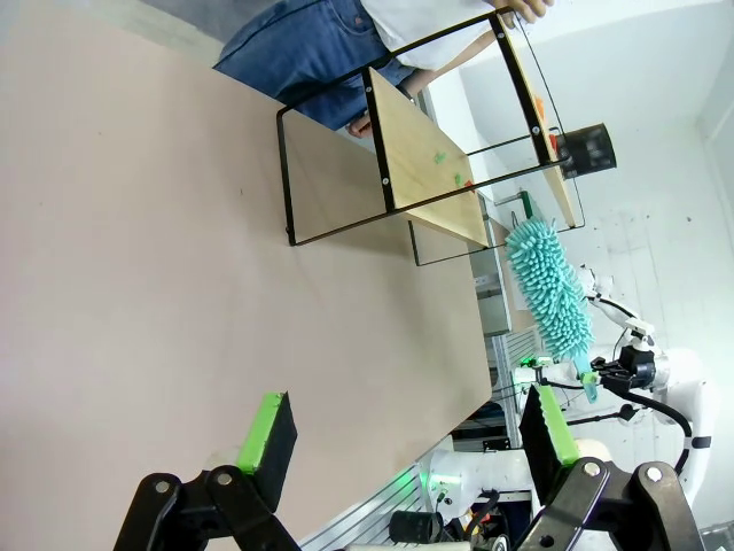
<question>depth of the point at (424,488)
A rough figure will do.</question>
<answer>Depth: 97 cm.</answer>
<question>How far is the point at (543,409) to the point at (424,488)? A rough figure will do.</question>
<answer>I'd say 99 cm.</answer>
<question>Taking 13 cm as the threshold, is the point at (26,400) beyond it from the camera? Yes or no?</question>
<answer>Yes.</answer>
